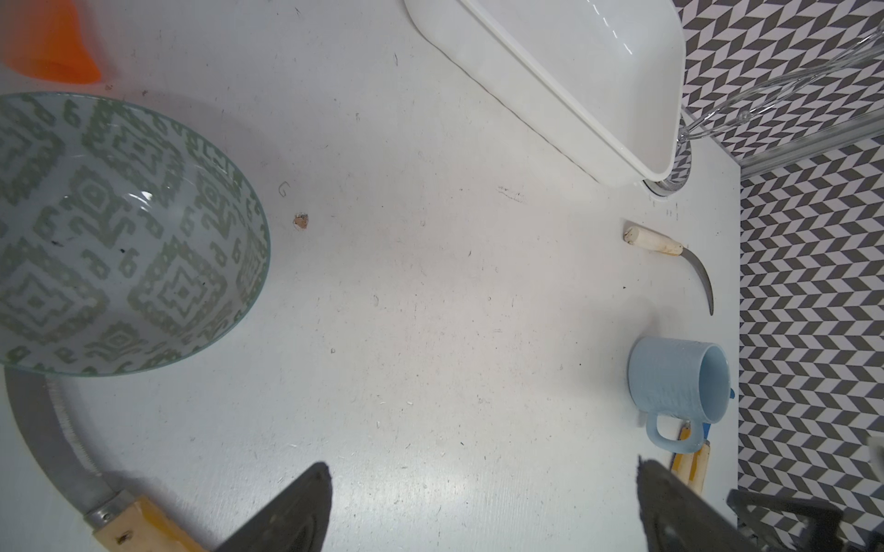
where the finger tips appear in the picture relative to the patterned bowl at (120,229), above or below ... below
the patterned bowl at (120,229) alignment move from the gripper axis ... left by 192 mm, up by 41 mm
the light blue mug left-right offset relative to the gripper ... right by 260 mm
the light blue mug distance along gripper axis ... 228 mm
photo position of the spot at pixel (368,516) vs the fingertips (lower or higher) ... lower
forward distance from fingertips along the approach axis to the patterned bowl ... 106 mm
